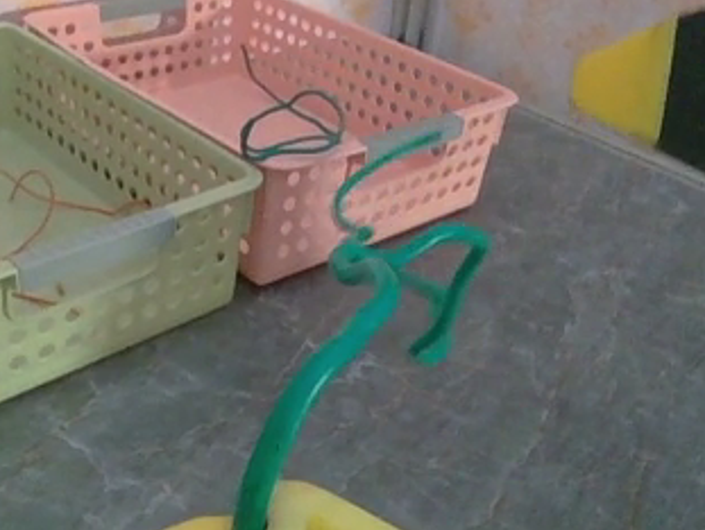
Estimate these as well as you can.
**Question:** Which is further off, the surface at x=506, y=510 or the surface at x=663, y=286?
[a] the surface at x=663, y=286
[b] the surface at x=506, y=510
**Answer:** [a] the surface at x=663, y=286

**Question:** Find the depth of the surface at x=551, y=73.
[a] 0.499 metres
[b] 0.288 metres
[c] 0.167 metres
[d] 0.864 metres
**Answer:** [d] 0.864 metres

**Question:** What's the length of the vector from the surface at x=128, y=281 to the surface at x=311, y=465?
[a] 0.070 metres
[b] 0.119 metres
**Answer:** [b] 0.119 metres

